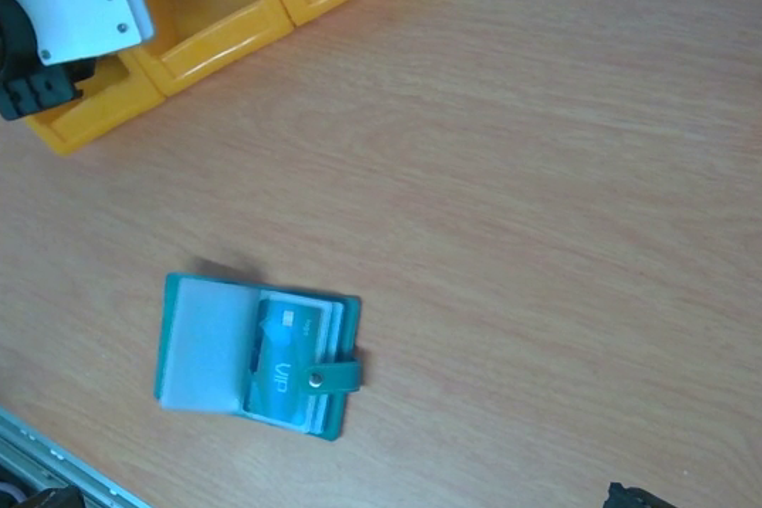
**Question:** Could you tell me the width of the card holder? Roughly is fine.
**Answer:** 10 centimetres.

**Question:** longest dimension the card holder
Roughly is fine.
**Answer:** 15 centimetres.

**Question:** How far away from the viewer does the card holder sit? Roughly is fine.
**Answer:** 42 centimetres.

